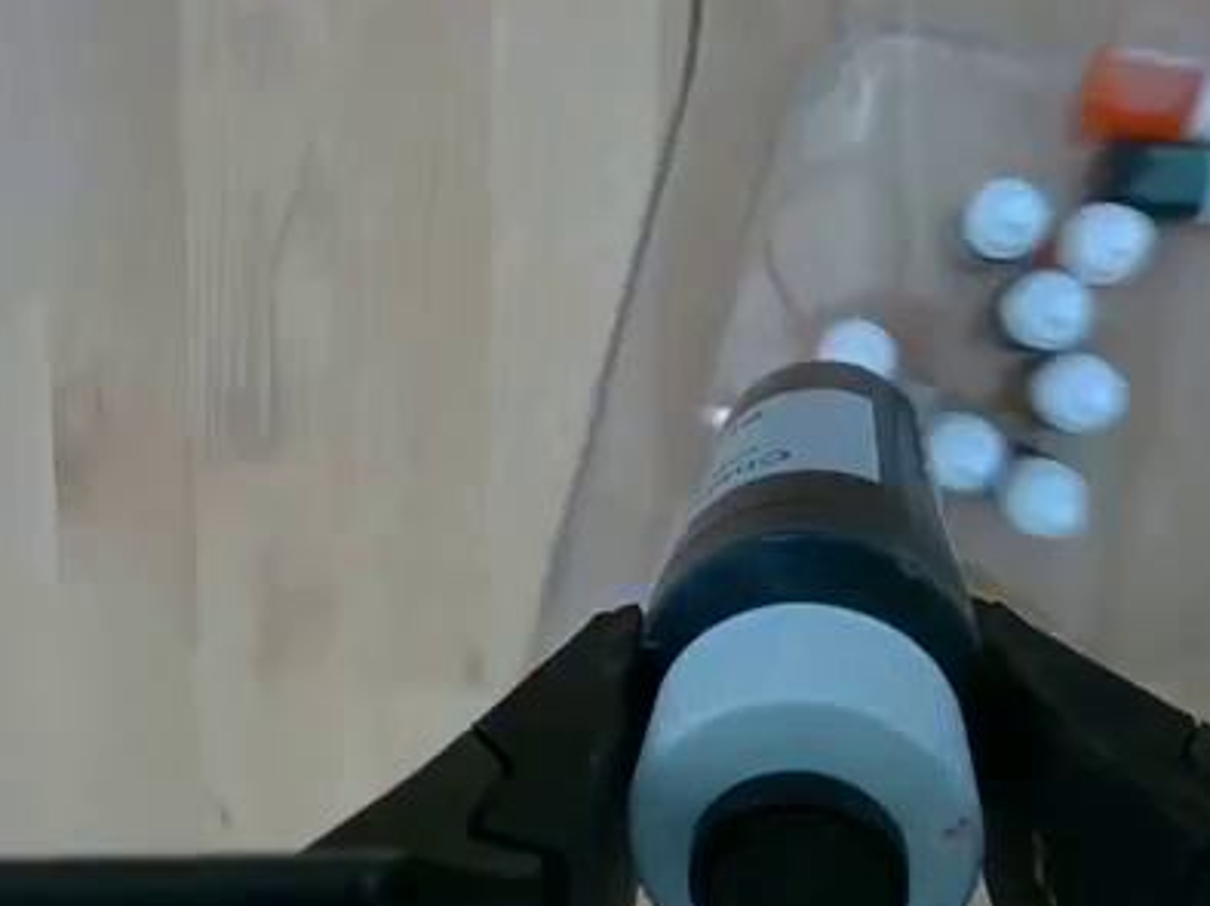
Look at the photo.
Prompt: I'd like to know the width of the white cap located at (x=1005, y=219). Round it.
Response: The white cap located at (x=1005, y=219) is approximately 2 cm in width.

Prompt: Depth of the white cap located at (x=1005, y=219) from the viewer? Round it.
Response: In camera coordinates, the white cap located at (x=1005, y=219) has a depth of 22 cm.

